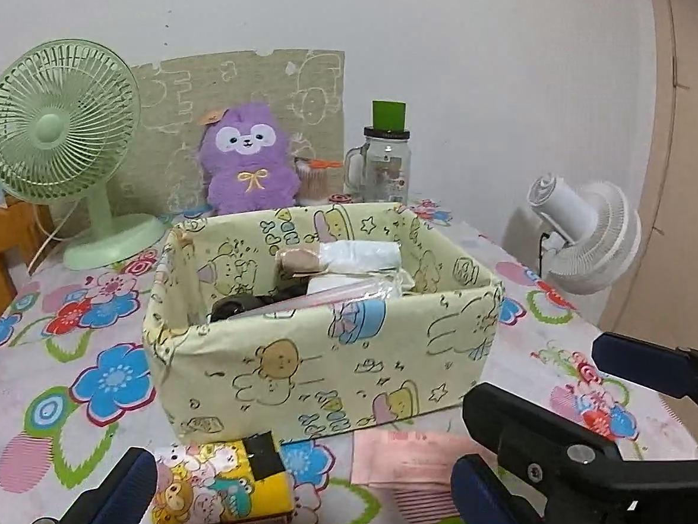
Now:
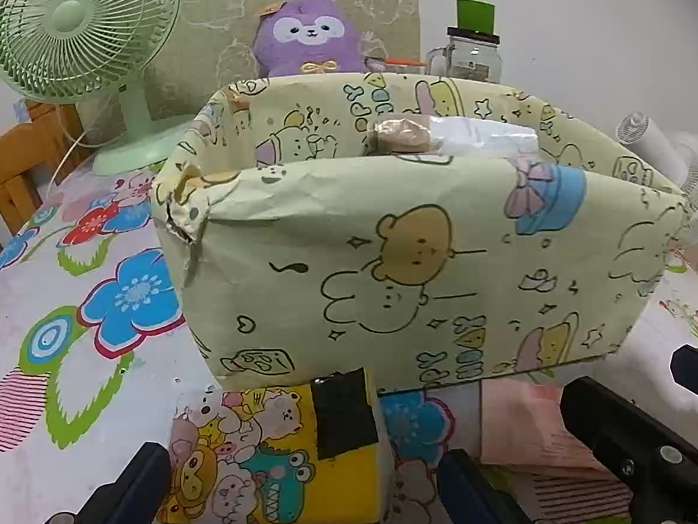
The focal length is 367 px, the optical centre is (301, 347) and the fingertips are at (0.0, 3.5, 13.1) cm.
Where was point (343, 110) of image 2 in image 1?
[260, 241]
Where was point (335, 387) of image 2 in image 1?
[257, 442]
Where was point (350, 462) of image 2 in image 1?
[273, 482]
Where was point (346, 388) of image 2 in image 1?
[263, 442]
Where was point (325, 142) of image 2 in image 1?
[248, 265]
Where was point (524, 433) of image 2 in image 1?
[383, 464]
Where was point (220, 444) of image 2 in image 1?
[190, 477]
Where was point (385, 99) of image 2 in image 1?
[291, 229]
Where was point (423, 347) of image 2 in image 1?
[301, 412]
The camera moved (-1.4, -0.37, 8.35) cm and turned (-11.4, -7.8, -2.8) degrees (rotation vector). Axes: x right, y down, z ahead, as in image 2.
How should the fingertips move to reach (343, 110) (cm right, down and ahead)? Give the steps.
Same point in image 1: (260, 241)
Lens distortion: too large to triangulate
Depth by eye ≈ 17.7 cm
Right of the camera ≈ 2.3 cm
Down from the camera ≈ -13.5 cm
From the fingertips = (right, down, depth) − fingertips = (2.3, -13.5, 17.7) − (0.0, 3.5, 13.1) = (2.3, -17.0, 4.6) cm
Between the fingers? no
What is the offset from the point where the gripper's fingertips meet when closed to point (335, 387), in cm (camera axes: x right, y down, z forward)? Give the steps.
Same point in image 1: (257, 442)
Lens distortion: too large to triangulate
Depth by eye ≈ 11.6 cm
Right of the camera = (x − centre x) × depth / focal length = (335 − 301) × 11.6 / 367 = 1.1 cm
Down from the camera = (y − centre y) × depth / focal length = (387 − 347) × 11.6 / 367 = 1.3 cm
From the fingertips = (right, down, depth) − fingertips = (1.1, 1.3, 11.6) − (0.0, 3.5, 13.1) = (1.1, -2.2, -1.5) cm
Between the fingers? no
